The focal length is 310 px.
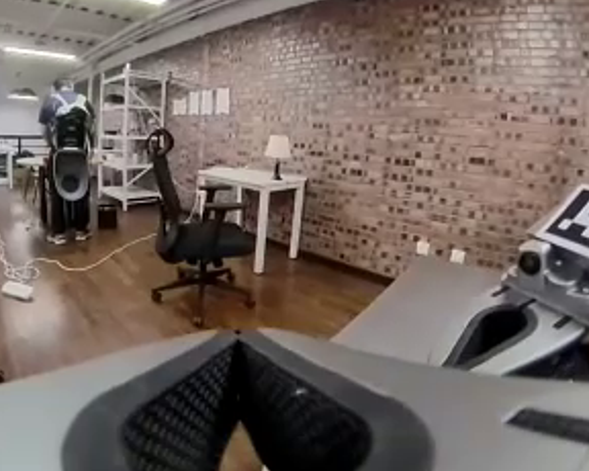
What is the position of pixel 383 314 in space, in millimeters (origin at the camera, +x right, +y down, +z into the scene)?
(181, 162, 640)

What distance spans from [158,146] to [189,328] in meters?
1.05

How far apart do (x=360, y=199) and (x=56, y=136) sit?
8.531 feet

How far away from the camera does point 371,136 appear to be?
7.572ft

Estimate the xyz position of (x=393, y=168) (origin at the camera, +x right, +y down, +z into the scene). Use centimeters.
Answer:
(75.0, -47.7, 227.7)

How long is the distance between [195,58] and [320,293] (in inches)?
121.22

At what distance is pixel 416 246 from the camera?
2.30m

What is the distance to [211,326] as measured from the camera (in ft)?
5.77

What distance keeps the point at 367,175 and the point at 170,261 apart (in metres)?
1.58

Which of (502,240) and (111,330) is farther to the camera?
(502,240)

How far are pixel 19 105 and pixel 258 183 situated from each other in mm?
4622

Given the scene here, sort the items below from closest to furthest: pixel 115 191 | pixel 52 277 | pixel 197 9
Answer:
pixel 52 277
pixel 197 9
pixel 115 191

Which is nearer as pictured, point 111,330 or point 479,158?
point 111,330

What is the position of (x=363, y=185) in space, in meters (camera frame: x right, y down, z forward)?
(0.547, -0.385, 2.441)

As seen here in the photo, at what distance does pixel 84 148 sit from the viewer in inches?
86.68

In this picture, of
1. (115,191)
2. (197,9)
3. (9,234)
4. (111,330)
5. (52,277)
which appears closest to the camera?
(111,330)

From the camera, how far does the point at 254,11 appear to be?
8.473 feet

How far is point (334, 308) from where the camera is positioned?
7.018 feet

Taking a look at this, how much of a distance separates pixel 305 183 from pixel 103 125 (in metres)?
3.36

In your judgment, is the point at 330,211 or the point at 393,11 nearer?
the point at 393,11

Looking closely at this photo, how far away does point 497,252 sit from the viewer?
78.13 inches

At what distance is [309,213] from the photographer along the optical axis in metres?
2.77

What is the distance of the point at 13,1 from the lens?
2.25 m
